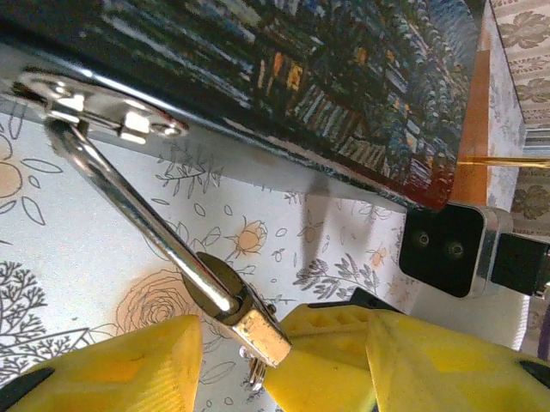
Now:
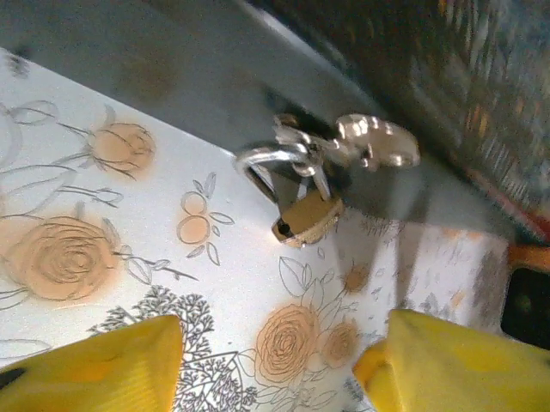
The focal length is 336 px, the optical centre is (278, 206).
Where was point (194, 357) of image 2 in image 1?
[18, 340]
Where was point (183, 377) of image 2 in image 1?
[3, 365]
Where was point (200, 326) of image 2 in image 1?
[24, 301]
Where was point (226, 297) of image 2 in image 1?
[61, 264]
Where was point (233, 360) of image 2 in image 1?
[82, 338]
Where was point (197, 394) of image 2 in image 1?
hidden
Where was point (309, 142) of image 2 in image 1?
moved
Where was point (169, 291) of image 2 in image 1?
out of view
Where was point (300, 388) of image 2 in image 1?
hidden
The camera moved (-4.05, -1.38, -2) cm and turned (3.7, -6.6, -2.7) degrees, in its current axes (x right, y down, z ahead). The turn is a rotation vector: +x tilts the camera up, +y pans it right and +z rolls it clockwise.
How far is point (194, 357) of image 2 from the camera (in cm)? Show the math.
In image 1: (18, 340)
Lens distortion: small
Without the rotation = (18, 340) rotated by (-3.7, 6.6, 2.7) degrees = (63, 343)
Disparity in x = 63 − 194 = -131 px
Pixels from centre = 63 − 278 = -215 px
Depth = (focal length × move right − pixels from centre × move ahead) ÷ disparity = (336 × (-4.05) − (-215) × (-2)) ÷ (-131) = (-1360.8 − 430) ÷ (-131) = -1790.8 ÷ (-131) = 13.7 cm
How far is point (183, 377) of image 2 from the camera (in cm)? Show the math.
In image 1: (3, 365)
Lens distortion: small
Without the rotation = (3, 365) rotated by (-3.7, 6.6, 2.7) degrees = (48, 366)
Disparity in x = 48 − 183 = -135 px
Pixels from centre = 48 − 278 = -230 px
Depth = (focal length × move right − pixels from centre × move ahead) ÷ disparity = (336 × (-4.05) − (-230) × (-2)) ÷ (-135) = (-1360.8 − 460) ÷ (-135) = -1820.8 ÷ (-135) = 13.5 cm
